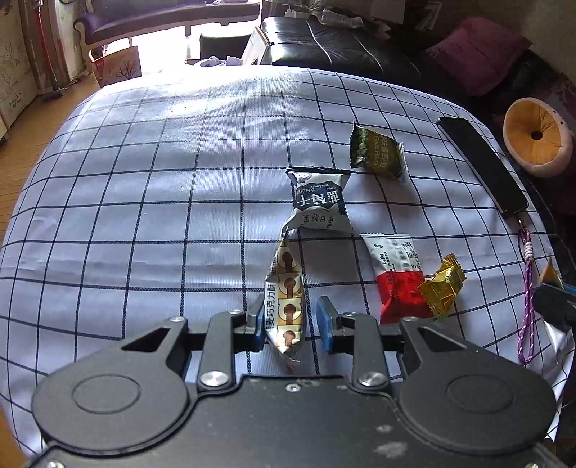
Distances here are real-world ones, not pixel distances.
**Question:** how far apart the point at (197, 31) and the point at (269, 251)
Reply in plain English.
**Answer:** Around 291.6 centimetres, point to point.

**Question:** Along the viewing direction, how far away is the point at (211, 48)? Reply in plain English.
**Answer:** Depth: 126.3 centimetres.

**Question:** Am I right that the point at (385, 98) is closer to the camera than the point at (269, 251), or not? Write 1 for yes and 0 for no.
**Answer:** 0

